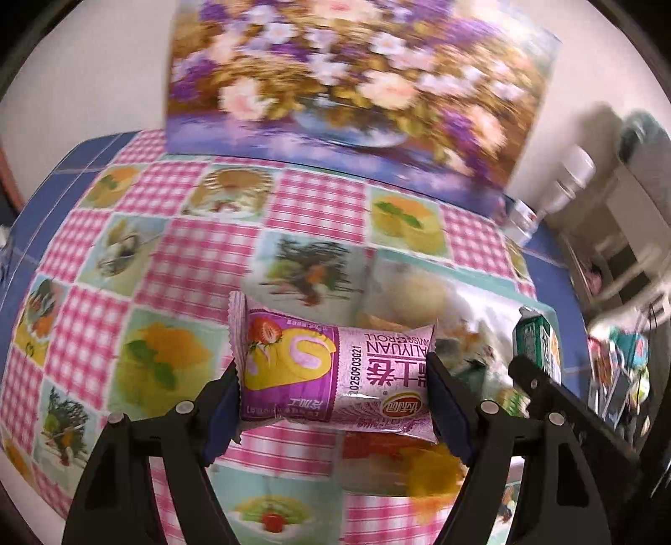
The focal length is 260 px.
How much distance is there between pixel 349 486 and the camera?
0.16 meters

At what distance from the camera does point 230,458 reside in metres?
0.17

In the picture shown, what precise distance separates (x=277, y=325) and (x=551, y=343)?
0.20 m

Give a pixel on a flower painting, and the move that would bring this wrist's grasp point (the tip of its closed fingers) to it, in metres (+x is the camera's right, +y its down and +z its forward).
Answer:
[347,92], offset (0.019, -0.308, 0.153)

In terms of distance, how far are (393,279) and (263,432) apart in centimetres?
18.6

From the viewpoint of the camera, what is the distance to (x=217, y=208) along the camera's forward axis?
300 mm

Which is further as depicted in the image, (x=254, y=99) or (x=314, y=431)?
(x=254, y=99)

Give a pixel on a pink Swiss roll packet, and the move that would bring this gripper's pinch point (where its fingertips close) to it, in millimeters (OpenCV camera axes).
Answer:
(335, 372), offset (1, -3, -36)

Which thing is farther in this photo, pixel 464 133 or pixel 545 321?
pixel 464 133

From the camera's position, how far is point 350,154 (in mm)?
352

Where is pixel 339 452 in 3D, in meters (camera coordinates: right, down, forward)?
(0.004, 0.129, 0.174)

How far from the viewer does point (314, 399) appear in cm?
9.1

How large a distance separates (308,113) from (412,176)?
0.18m

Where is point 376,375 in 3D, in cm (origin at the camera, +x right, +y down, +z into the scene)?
(1.7, 3.4, 9.7)

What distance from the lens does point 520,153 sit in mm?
302

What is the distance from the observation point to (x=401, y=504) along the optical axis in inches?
6.68

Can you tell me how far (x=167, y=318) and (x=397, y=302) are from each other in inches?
9.01

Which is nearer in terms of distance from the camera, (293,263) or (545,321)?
(545,321)

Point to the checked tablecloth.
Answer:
(97,318)

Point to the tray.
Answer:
(541, 308)

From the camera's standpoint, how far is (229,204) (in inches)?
12.04
